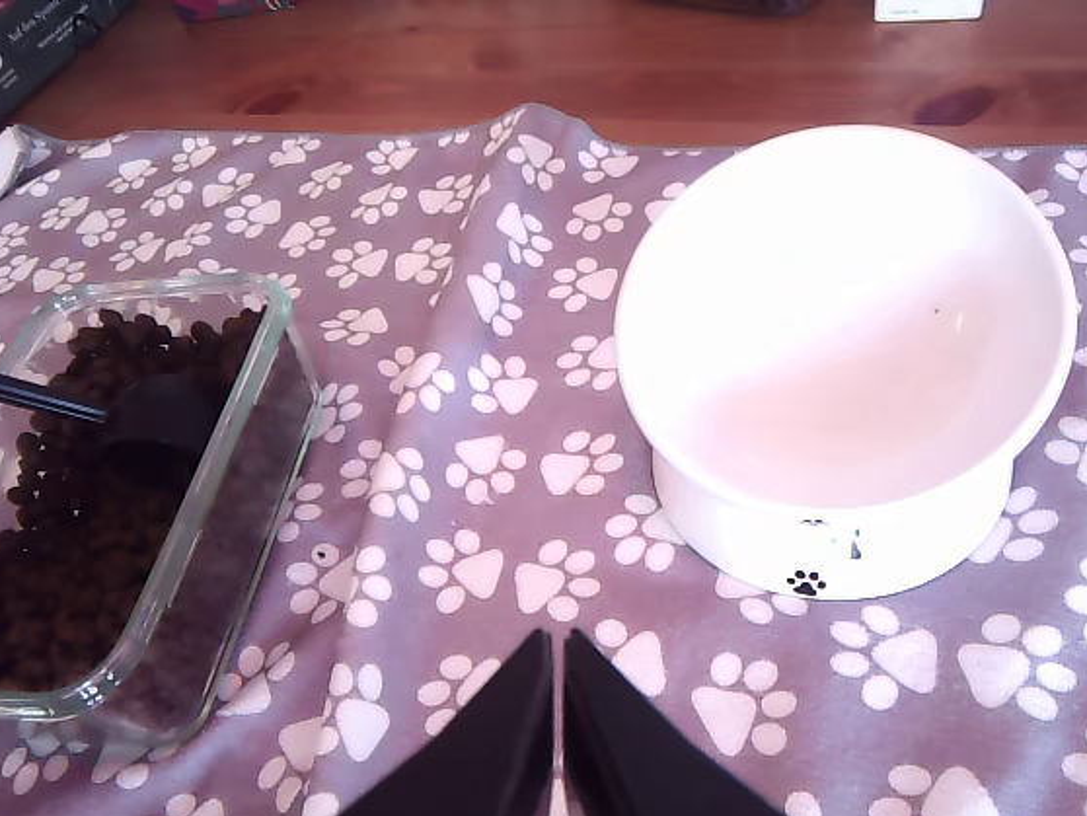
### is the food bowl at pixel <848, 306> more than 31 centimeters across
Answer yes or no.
No.

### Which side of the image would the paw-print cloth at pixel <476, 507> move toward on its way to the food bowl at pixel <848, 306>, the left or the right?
Right.

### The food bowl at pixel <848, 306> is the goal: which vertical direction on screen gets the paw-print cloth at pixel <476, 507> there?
Up.

